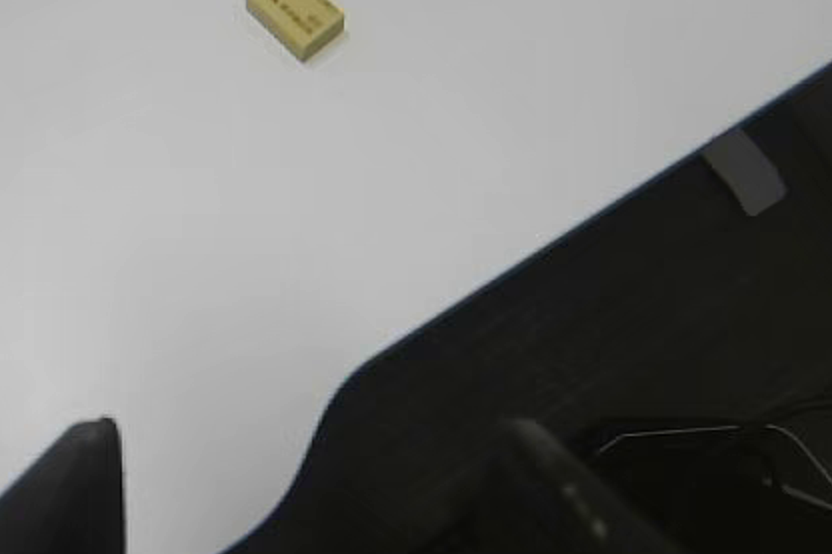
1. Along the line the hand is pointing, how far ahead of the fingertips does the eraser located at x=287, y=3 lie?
Close to 0.258 metres.
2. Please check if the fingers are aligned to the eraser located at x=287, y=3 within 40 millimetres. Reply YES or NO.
YES
